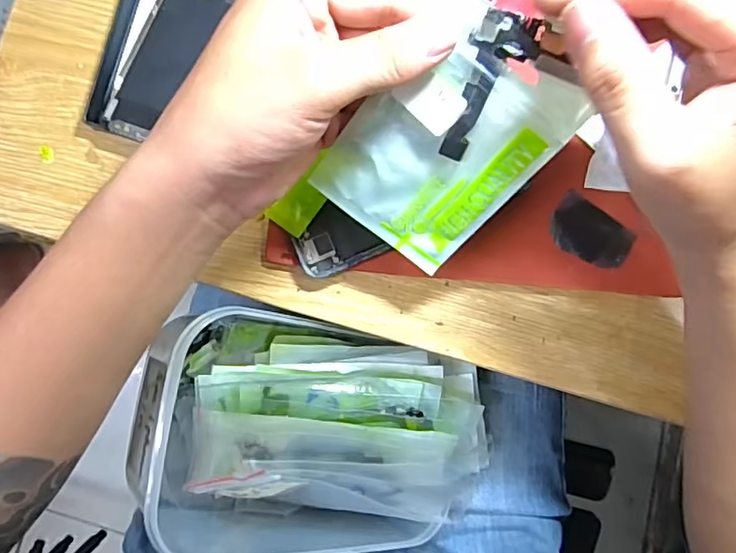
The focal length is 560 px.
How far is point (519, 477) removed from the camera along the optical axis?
42.2 cm

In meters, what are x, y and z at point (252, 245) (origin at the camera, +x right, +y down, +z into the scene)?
(-0.072, -0.020, 0.350)

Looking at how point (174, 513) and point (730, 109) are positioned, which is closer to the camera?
point (730, 109)

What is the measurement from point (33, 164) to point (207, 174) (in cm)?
21.2

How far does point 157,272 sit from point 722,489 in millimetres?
307

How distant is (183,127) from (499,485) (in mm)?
340

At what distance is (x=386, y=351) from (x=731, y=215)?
23.4 centimetres

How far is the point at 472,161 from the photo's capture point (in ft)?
0.87

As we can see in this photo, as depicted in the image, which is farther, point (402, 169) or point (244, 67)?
point (402, 169)

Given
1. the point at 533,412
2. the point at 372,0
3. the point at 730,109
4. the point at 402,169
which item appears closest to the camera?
the point at 730,109

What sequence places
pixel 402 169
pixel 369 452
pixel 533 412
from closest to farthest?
pixel 402 169 < pixel 369 452 < pixel 533 412

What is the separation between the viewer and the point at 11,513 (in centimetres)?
26.8

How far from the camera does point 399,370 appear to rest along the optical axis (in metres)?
0.38

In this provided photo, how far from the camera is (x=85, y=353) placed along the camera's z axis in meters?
0.24

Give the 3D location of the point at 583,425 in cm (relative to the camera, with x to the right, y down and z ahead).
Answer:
(42.8, 29.4, 110.5)

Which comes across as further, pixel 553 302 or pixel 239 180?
pixel 553 302

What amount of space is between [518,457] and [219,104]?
342 mm

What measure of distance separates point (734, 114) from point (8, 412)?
1.019ft

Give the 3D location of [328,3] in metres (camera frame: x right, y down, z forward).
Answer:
(-0.016, -0.111, 0.227)

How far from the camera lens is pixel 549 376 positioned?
1.096 ft

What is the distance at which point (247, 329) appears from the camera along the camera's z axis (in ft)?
1.31

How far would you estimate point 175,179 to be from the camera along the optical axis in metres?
0.22

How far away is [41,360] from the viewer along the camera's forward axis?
0.783 ft
